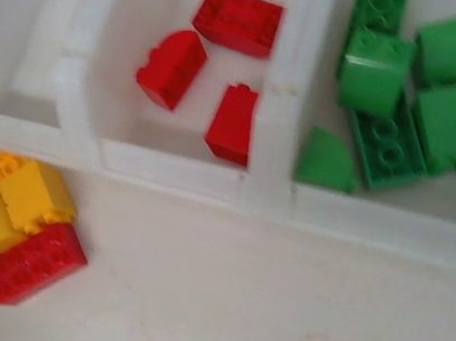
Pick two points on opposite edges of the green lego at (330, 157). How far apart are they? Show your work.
Real size ≈ 3.0 cm
Edge pixels: (324, 186), (335, 136)
Size in pixels = √((335 - 324)² + (186 - 136)²) = 51 px
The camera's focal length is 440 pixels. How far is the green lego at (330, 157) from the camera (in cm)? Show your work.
Distance = focal length × real size / size in pixels = 440 × 3.0 / 51 = 25.9 cm
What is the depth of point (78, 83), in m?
0.24
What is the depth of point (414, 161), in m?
0.25
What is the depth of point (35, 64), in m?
0.35
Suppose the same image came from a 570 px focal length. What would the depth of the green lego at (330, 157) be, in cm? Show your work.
Distance = focal length × real size / size in pixels = 570 × 3.0 / 51 = 33.5 cm
